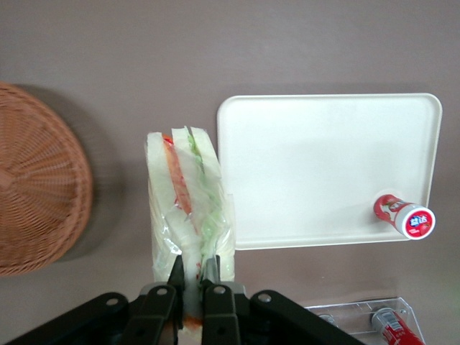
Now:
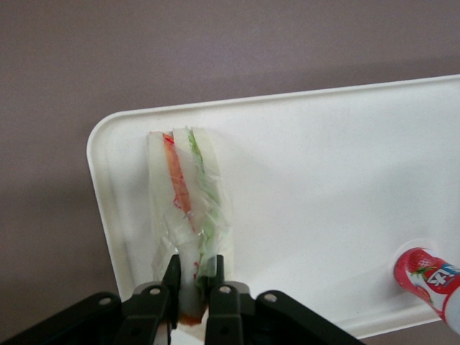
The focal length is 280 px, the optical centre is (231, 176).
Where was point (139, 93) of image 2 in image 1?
[247, 86]
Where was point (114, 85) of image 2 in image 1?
[236, 80]
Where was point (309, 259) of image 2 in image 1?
[324, 190]
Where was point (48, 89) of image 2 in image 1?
[204, 79]
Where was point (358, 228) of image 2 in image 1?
[355, 176]
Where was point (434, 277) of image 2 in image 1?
[394, 205]
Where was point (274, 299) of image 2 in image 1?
on the gripper
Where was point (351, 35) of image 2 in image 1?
[362, 66]
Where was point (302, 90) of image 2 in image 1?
[332, 93]
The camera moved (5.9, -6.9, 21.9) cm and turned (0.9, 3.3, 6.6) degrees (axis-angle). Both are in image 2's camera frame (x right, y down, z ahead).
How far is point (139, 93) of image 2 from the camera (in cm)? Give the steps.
In image 1: (247, 86)
Lens distortion: small
With the camera's turn undone = (247, 86) rotated by (-0.9, -3.3, -6.6) degrees = (221, 91)
Disparity in x = 221 - 139 = 82 px
Pixels from centre = 221 - 231 = -10 px
Depth = (focal length × move right - pixels from centre × move ahead) / disparity = (280 × 5.9 - (-10) × 21.9) / 82 = (1652 - (-219)) / 82 = 1871 / 82 = 22.8 cm
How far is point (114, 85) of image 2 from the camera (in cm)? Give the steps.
In image 1: (236, 80)
Lens distortion: small
With the camera's turn undone = (236, 80) rotated by (-0.9, -3.3, -6.6) degrees = (209, 86)
Disparity in x = 209 - 114 = 95 px
Pixels from centre = 209 - 231 = -22 px
Depth = (focal length × move right - pixels from centre × move ahead) / disparity = (280 × 5.9 - (-22) × 21.9) / 95 = (1652 - (-481.8)) / 95 = 2133.8 / 95 = 22.5 cm
